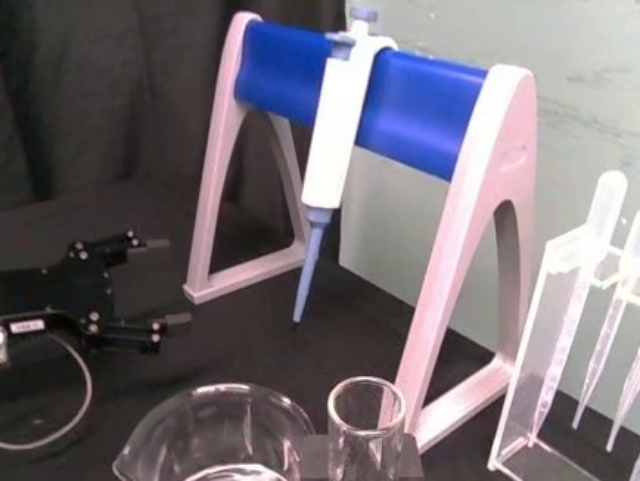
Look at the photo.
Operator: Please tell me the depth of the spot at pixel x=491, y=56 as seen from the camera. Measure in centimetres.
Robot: 78
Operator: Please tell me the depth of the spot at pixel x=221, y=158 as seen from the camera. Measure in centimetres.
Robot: 56
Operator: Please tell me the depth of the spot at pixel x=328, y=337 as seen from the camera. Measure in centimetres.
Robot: 56
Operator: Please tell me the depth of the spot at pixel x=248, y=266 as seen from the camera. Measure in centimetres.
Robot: 65
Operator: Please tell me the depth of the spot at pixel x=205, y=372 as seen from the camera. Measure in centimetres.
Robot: 51
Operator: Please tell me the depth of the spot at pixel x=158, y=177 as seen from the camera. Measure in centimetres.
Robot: 89
